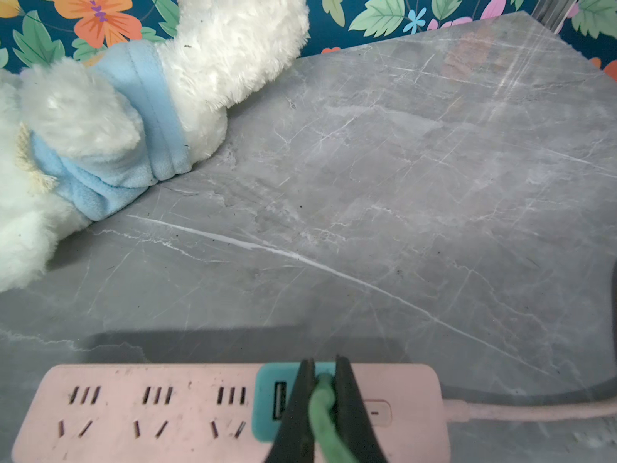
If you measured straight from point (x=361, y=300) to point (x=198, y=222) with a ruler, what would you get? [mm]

151mm

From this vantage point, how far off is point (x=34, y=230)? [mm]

167mm.

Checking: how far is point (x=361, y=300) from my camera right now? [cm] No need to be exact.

19cm or so.

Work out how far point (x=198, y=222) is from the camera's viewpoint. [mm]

About 229mm.

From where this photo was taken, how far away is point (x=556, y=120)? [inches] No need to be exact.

Maybe 10in.

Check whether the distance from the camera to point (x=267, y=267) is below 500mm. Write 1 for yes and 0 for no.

1

